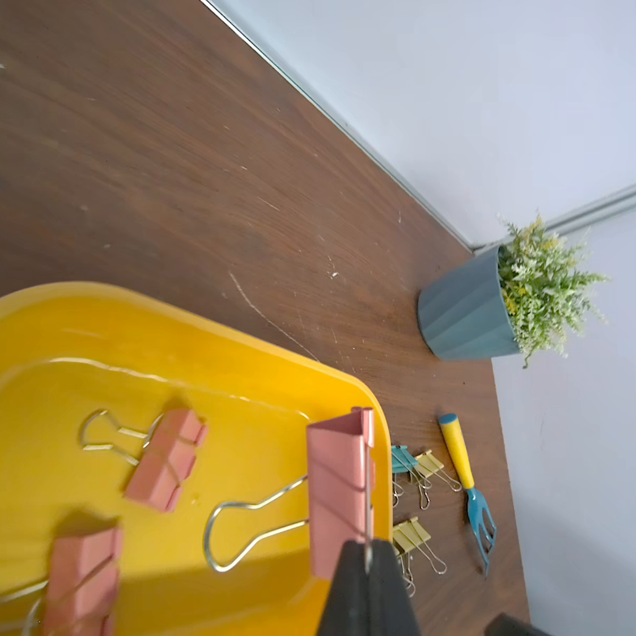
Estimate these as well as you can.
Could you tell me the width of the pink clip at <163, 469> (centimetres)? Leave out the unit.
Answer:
2.9
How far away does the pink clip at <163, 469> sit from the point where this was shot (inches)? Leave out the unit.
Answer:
7.9
